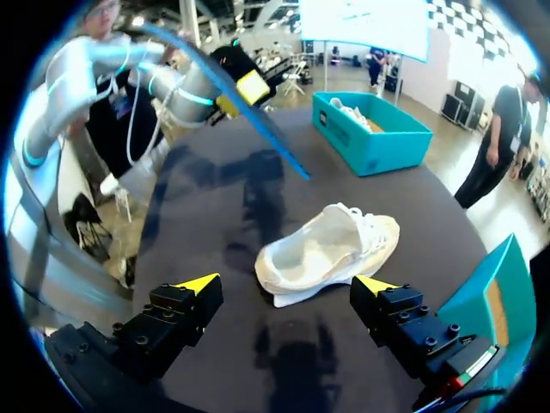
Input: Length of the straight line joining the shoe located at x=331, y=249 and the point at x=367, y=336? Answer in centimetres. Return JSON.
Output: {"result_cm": 17.8}
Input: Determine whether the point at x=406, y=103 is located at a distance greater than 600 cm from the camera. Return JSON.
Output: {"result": false}
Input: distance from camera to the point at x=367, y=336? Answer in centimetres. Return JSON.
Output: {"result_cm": 23.9}
